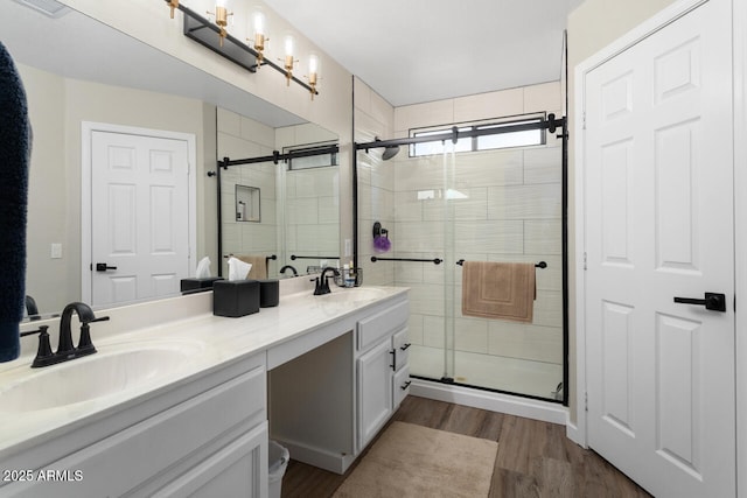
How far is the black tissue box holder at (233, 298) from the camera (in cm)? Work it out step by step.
Opposite edges: (212, 298), (259, 298)
Actual size ≈ 20.5 cm
Size in pixels = 259 − 212 = 47 px
Focal length ≈ 370 px
Depth = focal length × actual size / size in pixels = 370 × 20.5 / 47 = 161.4 cm
